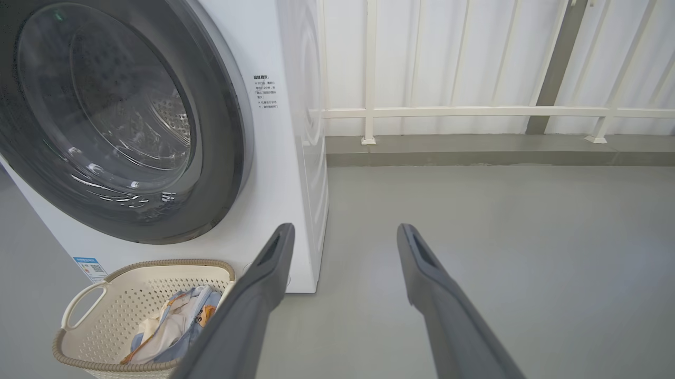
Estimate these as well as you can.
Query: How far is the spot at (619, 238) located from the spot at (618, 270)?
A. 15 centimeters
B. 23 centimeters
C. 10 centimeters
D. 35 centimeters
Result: A
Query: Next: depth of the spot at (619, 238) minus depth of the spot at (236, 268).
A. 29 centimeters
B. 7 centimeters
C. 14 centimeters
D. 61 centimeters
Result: C
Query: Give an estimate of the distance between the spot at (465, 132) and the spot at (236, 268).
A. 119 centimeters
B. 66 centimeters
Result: A
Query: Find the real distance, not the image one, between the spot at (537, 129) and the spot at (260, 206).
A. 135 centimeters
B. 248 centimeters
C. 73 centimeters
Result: A
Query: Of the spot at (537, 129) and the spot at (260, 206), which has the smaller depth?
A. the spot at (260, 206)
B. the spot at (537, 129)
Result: A
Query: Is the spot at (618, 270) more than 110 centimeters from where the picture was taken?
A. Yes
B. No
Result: B
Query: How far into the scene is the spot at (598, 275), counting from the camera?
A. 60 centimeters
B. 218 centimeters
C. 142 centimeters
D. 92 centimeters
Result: A
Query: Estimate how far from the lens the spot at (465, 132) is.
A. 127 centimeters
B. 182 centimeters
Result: A
